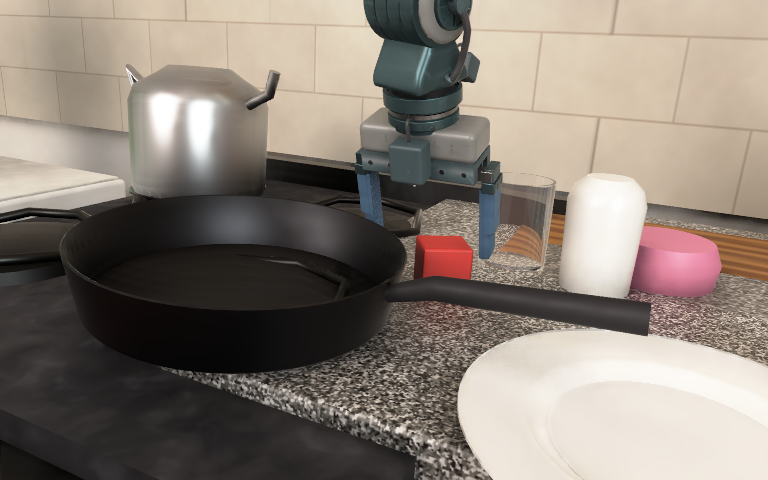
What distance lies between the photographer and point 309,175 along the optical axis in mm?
1086

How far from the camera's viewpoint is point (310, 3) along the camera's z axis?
116.1 cm

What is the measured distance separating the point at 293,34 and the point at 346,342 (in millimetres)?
910

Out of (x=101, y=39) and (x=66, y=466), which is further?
(x=101, y=39)

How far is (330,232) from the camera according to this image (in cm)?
63.0

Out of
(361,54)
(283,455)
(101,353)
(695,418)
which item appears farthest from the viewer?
(361,54)

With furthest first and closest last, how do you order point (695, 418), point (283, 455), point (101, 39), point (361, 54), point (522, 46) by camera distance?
point (101, 39) → point (361, 54) → point (522, 46) → point (695, 418) → point (283, 455)

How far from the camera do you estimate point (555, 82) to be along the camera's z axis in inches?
39.40

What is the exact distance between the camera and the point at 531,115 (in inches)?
40.59

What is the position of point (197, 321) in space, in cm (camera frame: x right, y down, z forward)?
(-12.0, 5.2, 38.3)

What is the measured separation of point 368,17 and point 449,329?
265 millimetres

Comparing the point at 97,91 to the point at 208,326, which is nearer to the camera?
the point at 208,326

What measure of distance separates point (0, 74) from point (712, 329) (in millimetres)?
1790

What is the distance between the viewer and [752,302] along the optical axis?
601mm

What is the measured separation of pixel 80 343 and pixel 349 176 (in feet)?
2.07

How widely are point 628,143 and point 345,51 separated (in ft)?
1.79

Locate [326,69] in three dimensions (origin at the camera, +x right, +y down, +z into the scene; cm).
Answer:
(-11.4, -33.7, 118.1)

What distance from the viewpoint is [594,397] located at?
40.2 centimetres

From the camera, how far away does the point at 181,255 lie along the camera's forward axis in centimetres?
59.3

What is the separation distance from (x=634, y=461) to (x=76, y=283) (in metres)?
0.38

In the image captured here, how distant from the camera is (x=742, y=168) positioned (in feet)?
3.00

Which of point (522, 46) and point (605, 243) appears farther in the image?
point (522, 46)

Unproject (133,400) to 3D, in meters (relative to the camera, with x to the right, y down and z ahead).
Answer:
(-0.170, 0.109, 0.405)
